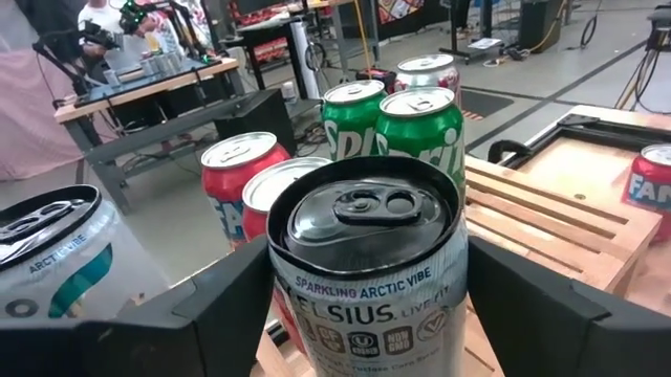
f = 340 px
viewer distance to pixel (x=191, y=179) (mm)	2675
pixel (x=259, y=335) range from camera (mm)	91
depth margin pixel (x=617, y=60) over pixel (x=258, y=119) (mm)	416
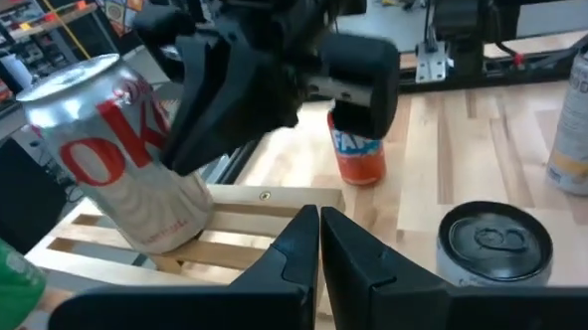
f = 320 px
viewer distance to pixel (x=322, y=309) (mm)	328
pixel (x=475, y=207) range from camera (mm)	199
depth margin pixel (x=283, y=122) over pixel (x=104, y=84) (mm)	38
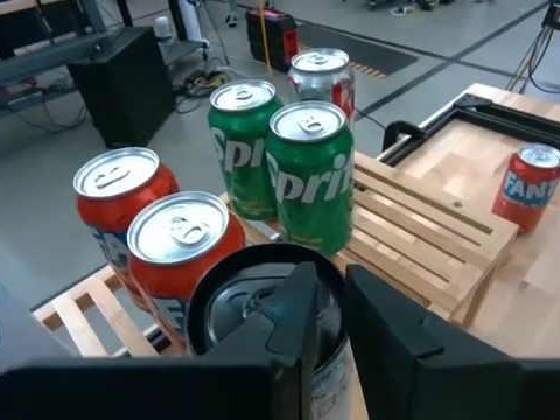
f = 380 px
viewer distance to pixel (x=358, y=272) (mm)	97
pixel (x=370, y=47) range from camera (mm)	3228
depth margin pixel (x=35, y=56) over pixel (x=226, y=266) (mm)	2089
